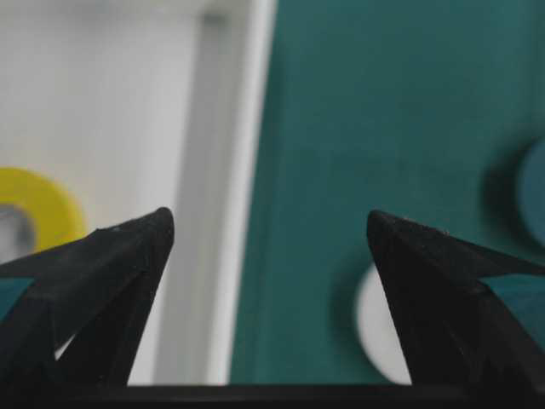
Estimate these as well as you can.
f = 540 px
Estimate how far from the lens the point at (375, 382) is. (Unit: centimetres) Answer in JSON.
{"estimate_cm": 29.0}

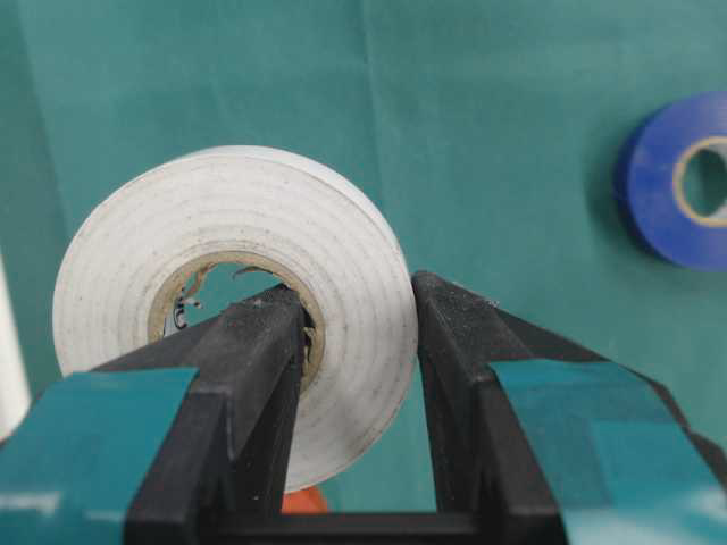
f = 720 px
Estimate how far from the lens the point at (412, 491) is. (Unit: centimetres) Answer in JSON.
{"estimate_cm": 33.0}

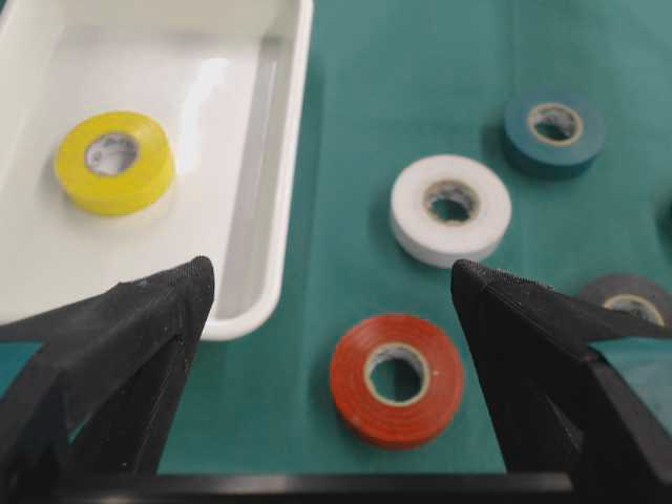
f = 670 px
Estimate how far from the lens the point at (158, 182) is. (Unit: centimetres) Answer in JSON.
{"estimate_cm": 43.5}

